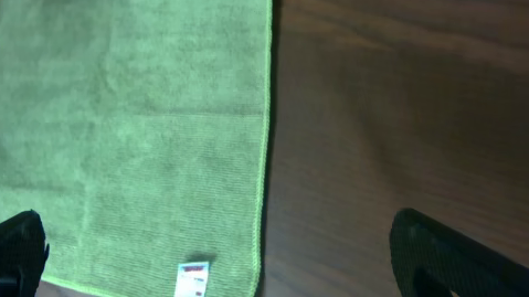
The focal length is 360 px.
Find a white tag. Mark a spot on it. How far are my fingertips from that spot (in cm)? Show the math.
Where the fingertips would meet: pixel (211, 239), depth ~ 9.5 cm
White tag: pixel (191, 276), depth ~ 25.4 cm
Ahead = object depth - fingertip depth = 25.4 - 9.5 = 15.9 cm
Right of the fingertips ~ -1.4 cm
Down from the fingertips ~ 8.5 cm
Straight-line distance = sqrt(ahead**2 + right**2 + down**2) = sqrt(15.9**2 + (-1.4)**2 + 8.5**2) = 18.1 cm
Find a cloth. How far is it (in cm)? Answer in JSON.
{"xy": [110, 138], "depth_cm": 30.1}
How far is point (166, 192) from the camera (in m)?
0.28
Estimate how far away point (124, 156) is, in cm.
29.4
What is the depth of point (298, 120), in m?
0.26
